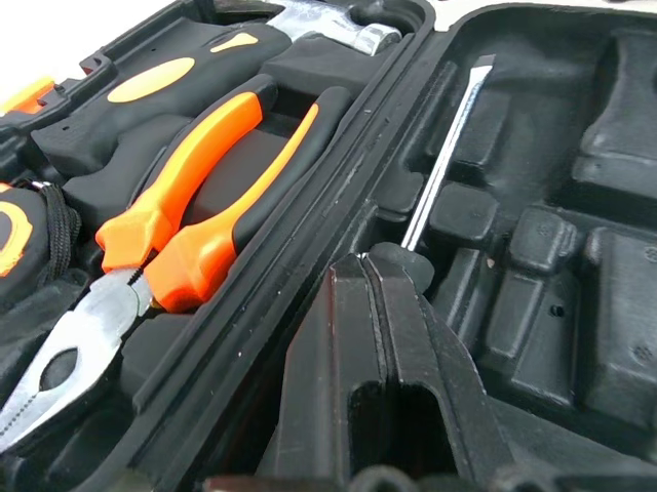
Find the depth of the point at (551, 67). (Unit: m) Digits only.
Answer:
0.163
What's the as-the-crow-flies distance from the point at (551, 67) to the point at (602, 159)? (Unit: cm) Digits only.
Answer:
6.3
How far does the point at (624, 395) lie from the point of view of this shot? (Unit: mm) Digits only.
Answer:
85
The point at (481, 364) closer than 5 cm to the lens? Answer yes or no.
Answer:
No.
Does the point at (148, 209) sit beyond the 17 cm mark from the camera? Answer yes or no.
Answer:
No.
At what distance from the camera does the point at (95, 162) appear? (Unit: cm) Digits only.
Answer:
14.2
